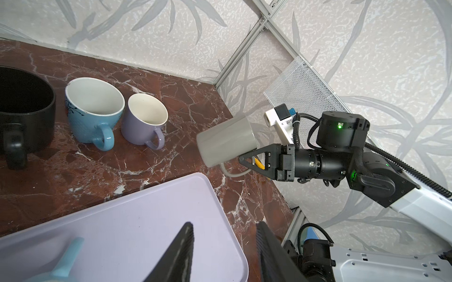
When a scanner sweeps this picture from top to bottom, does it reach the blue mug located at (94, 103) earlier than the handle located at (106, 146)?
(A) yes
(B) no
(A) yes

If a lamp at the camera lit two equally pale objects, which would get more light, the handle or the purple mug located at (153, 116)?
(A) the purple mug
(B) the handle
(B) the handle

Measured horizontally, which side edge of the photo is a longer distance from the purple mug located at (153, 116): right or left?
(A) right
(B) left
(A) right

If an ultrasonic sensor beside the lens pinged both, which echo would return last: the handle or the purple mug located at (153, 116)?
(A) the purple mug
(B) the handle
(A) the purple mug

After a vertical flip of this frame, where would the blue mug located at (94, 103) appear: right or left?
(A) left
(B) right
(A) left

